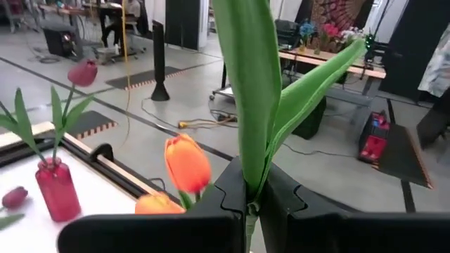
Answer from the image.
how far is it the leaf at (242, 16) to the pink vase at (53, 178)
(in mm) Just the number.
495
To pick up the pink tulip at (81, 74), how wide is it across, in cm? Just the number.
4.4
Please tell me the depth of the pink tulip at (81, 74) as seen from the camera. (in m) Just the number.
0.353
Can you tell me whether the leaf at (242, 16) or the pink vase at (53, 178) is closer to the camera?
leaf
